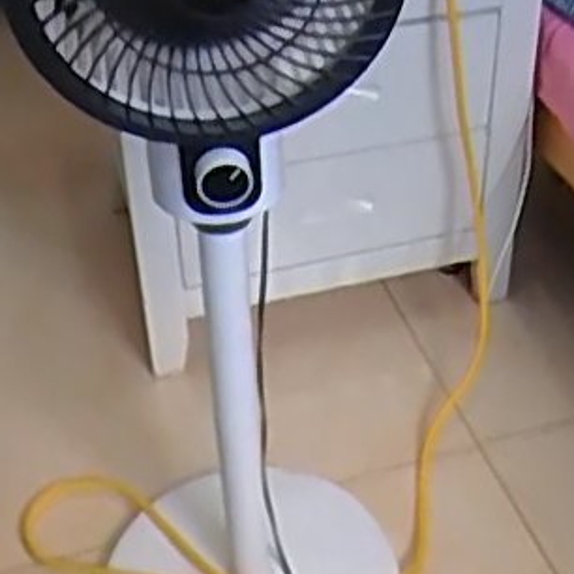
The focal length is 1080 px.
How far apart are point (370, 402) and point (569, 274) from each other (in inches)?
12.44

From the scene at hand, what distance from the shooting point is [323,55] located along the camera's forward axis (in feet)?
2.06

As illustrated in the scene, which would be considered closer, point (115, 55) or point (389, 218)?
point (115, 55)

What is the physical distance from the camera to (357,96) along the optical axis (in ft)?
3.71

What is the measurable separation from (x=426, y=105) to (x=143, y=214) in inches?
12.85

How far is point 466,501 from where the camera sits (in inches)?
45.08

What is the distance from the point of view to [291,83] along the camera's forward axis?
2.116 ft

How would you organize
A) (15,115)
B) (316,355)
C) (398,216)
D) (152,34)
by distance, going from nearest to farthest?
1. (152,34)
2. (398,216)
3. (316,355)
4. (15,115)

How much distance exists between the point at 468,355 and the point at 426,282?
113 millimetres

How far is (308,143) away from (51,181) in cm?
100.1

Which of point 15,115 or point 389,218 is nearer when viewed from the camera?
point 389,218

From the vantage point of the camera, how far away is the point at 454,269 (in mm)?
1338

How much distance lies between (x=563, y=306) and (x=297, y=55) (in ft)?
2.81

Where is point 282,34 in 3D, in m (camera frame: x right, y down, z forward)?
(-0.003, -0.149, 0.630)

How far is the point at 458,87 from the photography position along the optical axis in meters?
1.14

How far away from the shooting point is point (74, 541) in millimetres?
1121

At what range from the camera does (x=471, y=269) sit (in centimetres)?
130.7

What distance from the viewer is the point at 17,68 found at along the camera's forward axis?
6.772ft

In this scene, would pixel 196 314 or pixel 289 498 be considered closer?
pixel 289 498

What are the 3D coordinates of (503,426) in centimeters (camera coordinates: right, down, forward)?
(24.0, 15.5, 120.0)

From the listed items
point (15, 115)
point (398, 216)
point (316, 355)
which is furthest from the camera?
point (15, 115)

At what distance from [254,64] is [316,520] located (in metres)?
0.57

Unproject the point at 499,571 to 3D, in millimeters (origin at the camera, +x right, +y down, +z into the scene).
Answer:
(210, 280, 1077)
